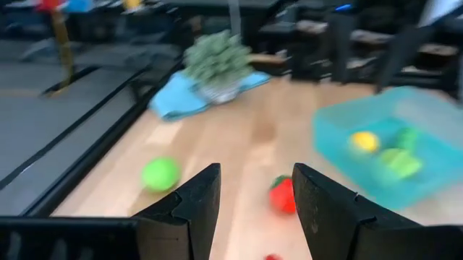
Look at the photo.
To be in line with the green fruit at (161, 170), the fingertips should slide 4 inches left.
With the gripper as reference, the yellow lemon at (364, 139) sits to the right.
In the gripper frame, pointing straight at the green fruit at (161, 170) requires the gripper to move down.
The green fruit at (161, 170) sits 13 inches from the camera.
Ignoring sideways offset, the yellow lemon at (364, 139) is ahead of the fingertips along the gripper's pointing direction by 10 inches.
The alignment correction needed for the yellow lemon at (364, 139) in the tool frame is 8 inches right and 3 inches down.
